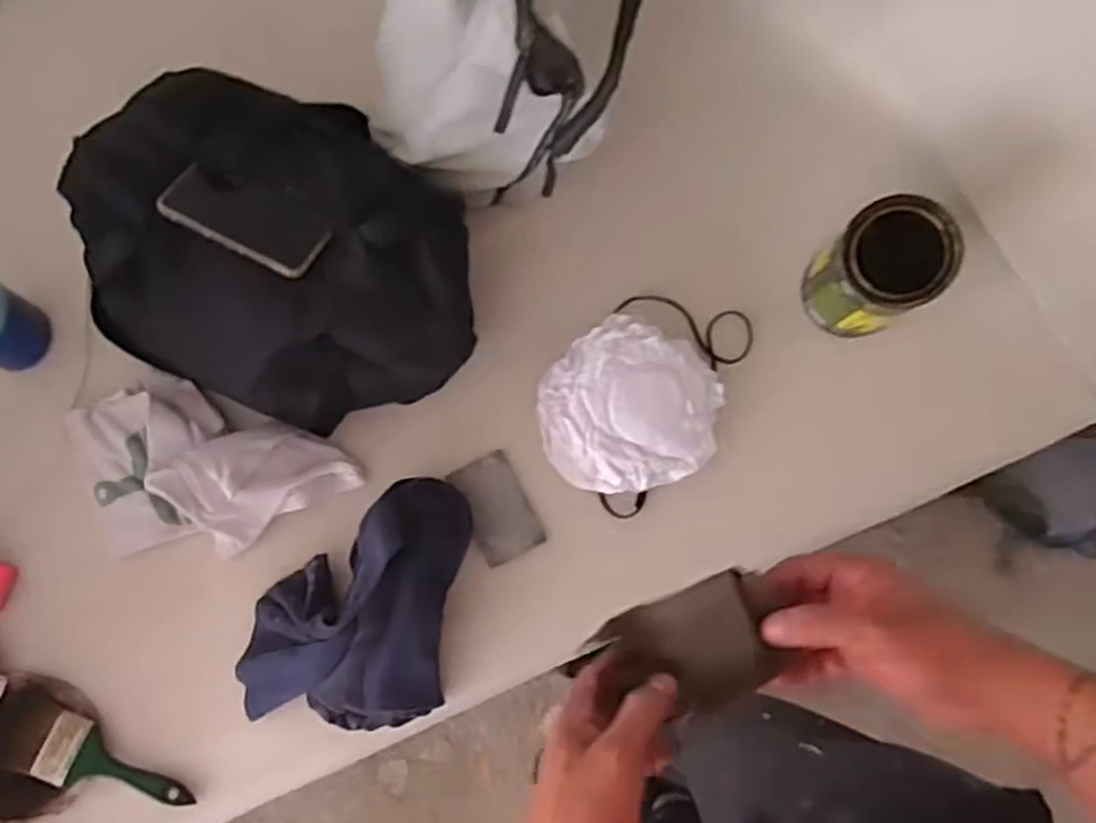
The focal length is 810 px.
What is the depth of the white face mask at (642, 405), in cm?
86.9
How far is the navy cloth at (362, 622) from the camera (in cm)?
84.3
